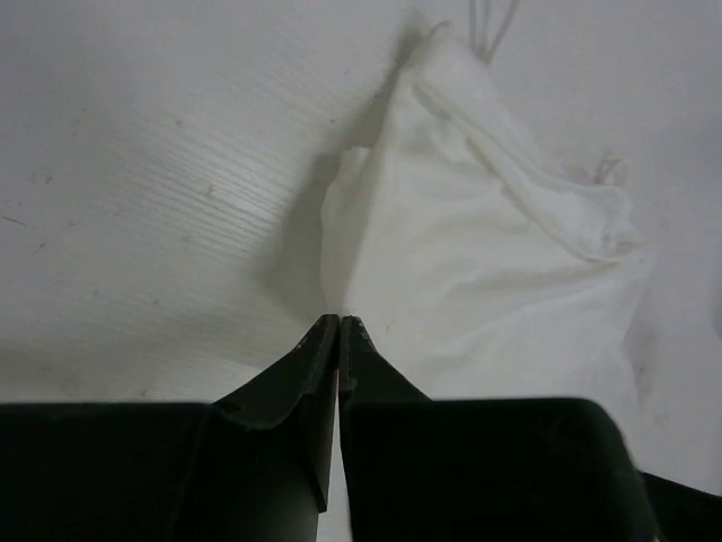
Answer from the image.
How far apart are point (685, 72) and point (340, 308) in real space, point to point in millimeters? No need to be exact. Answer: 457 mm
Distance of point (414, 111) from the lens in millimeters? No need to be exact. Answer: 227 mm
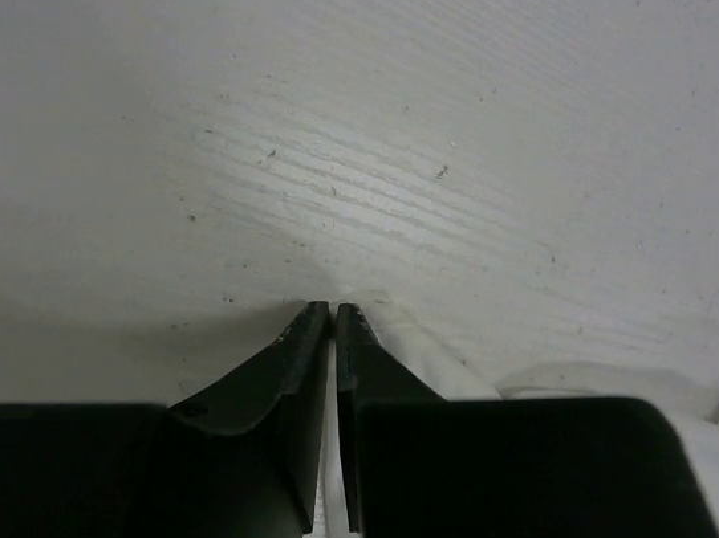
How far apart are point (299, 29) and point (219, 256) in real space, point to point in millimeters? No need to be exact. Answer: 68 mm
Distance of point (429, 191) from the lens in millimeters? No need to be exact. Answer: 164 mm
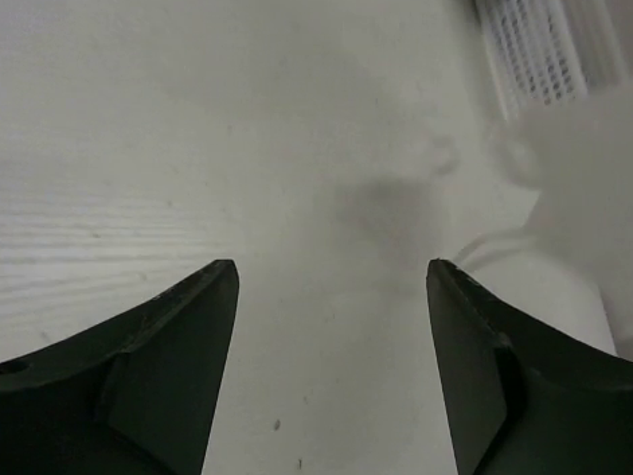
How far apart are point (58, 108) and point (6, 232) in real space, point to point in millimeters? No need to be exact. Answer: 66 mm
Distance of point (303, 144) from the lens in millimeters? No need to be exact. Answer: 365 mm
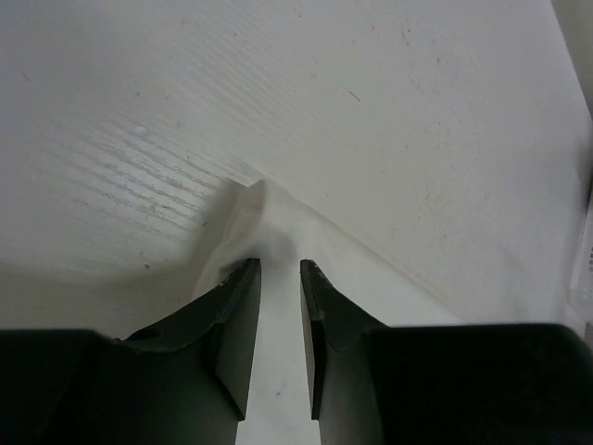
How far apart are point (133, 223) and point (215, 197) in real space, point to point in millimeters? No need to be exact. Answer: 35 mm
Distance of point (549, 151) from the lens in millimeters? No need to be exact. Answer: 431 mm
